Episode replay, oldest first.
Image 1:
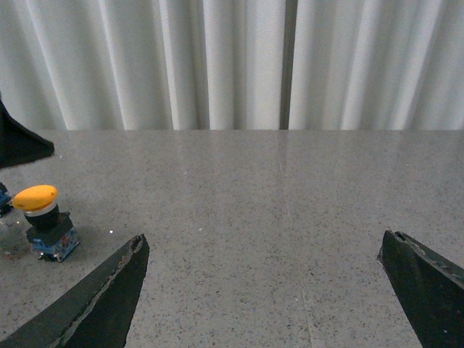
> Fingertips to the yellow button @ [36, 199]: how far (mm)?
265
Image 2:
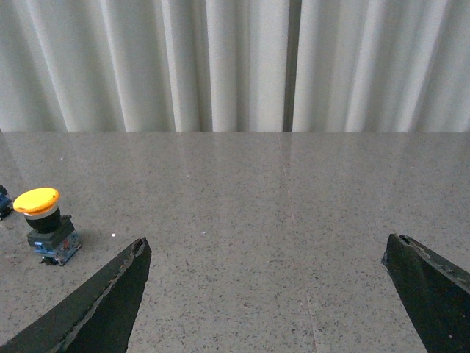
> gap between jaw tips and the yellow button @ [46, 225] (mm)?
269
